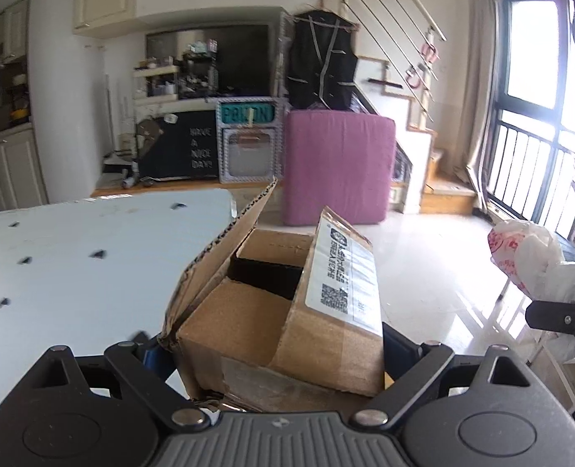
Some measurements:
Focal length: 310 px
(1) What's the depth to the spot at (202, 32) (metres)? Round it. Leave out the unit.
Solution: 1.9
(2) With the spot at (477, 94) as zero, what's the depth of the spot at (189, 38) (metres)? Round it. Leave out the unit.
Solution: -0.3
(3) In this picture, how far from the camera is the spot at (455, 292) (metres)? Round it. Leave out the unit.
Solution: 1.5
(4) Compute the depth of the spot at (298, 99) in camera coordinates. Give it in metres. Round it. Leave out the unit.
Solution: 1.8
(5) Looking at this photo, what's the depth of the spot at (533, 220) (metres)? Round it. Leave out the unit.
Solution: 1.9
